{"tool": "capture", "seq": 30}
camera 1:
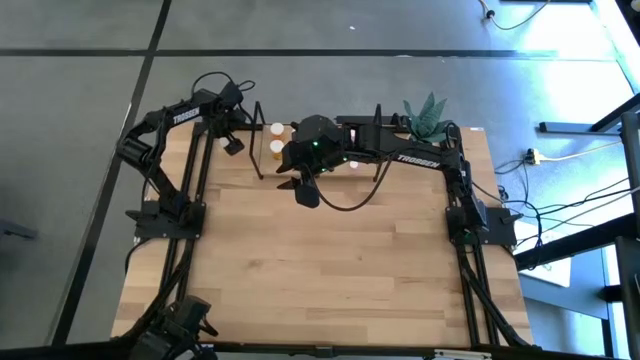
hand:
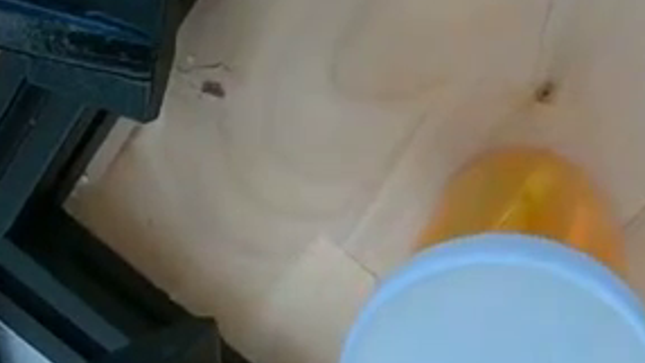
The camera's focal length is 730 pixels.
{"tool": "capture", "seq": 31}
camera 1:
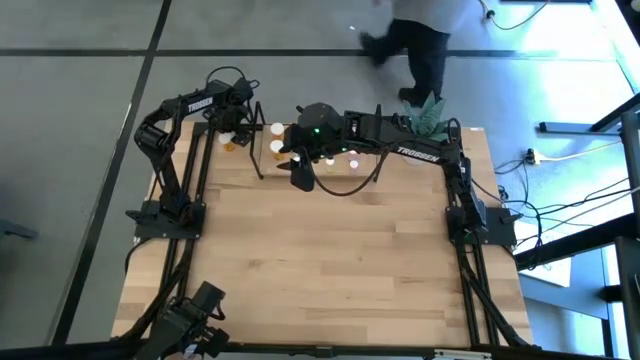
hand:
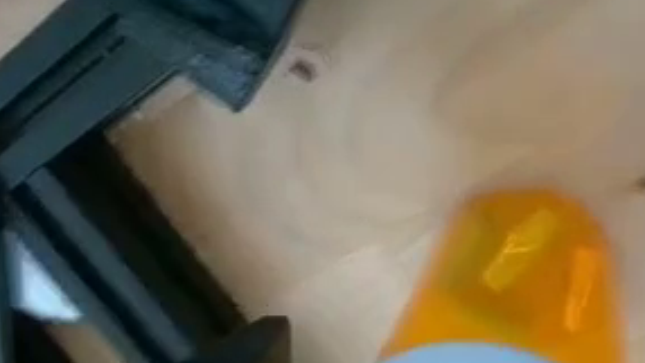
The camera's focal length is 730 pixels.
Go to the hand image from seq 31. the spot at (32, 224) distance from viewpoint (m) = 0.16
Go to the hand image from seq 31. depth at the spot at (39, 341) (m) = 0.20
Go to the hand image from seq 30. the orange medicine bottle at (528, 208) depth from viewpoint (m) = 0.13
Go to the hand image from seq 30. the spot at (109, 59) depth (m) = 0.14
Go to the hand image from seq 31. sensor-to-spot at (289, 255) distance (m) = 0.17
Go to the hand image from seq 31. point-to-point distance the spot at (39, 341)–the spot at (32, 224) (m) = 0.05
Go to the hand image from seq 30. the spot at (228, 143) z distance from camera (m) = 0.17
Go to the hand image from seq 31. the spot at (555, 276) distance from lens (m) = 0.11
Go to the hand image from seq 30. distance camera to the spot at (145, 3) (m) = 0.14
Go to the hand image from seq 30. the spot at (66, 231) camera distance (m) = 0.18
